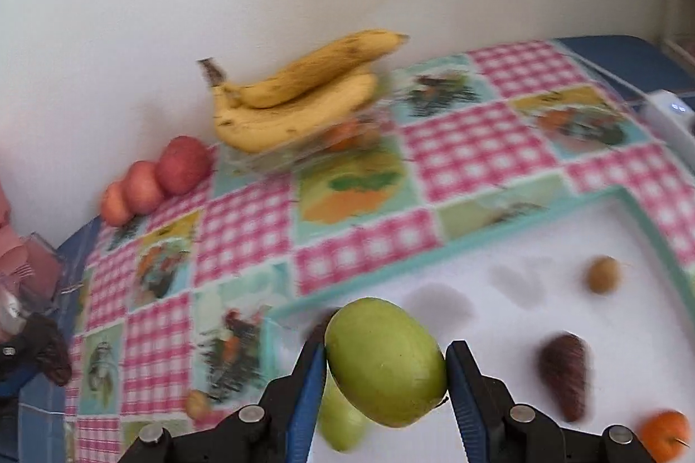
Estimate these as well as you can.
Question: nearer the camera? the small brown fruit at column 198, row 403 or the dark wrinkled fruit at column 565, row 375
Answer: The dark wrinkled fruit.

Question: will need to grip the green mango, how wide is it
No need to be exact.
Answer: Roughly 46 mm.

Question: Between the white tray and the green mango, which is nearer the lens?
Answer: The green mango.

